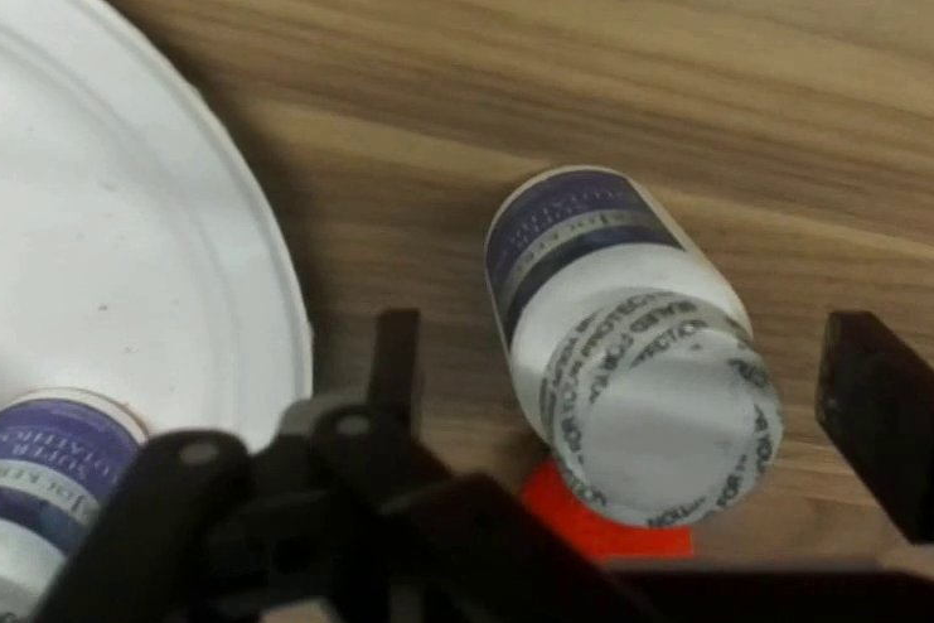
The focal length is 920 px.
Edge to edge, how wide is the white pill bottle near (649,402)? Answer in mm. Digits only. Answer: 44
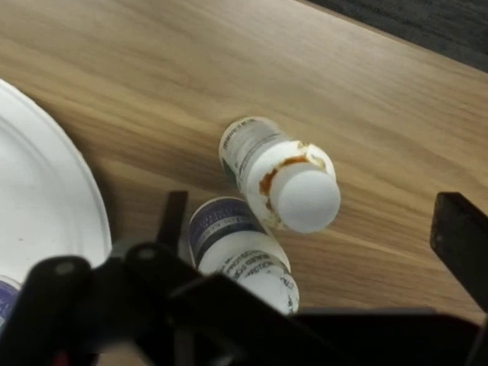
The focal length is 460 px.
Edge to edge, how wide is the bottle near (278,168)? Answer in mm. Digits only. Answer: 39
